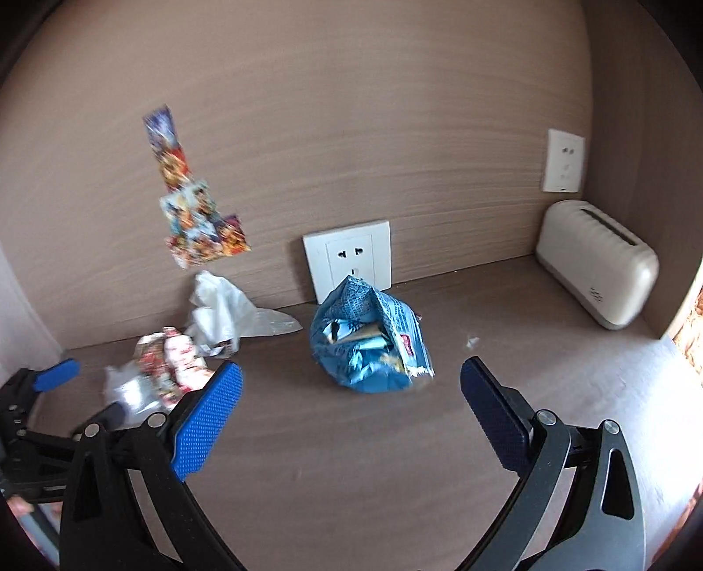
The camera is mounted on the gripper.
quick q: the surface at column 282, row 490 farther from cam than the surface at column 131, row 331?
No
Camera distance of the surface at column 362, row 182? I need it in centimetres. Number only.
23.4
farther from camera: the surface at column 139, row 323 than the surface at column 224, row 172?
Yes
